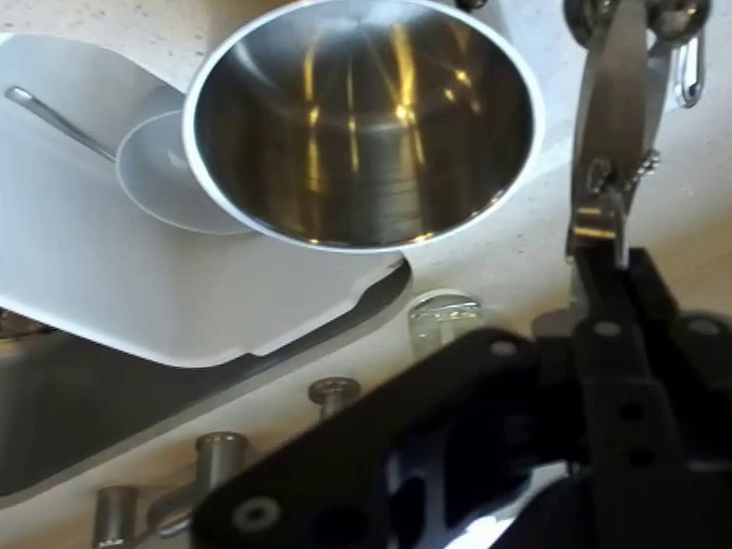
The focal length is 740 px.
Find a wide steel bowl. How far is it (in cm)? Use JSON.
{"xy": [364, 105], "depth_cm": 45.3}
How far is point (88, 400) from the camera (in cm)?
88.0
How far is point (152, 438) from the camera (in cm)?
81.3
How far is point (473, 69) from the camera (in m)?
0.424
